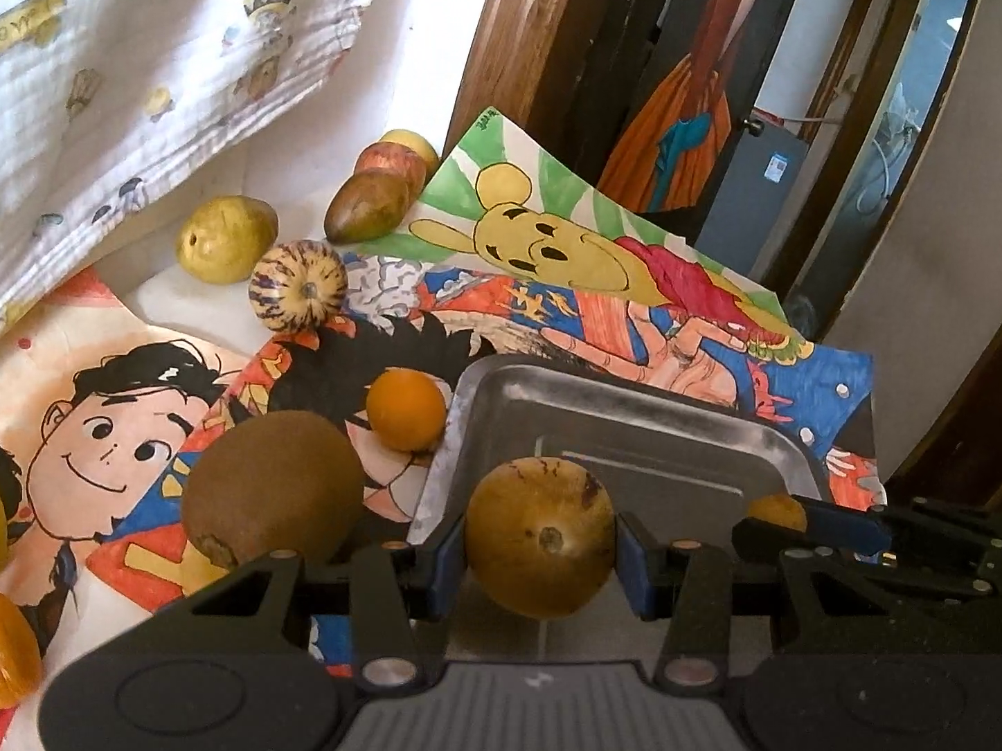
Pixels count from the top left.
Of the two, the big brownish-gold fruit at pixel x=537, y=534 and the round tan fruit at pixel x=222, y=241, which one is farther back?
The round tan fruit.
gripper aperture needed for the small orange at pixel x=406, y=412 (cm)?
Approximately 3.4 cm.
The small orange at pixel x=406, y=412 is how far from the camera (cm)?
Approximately 20.4 cm.
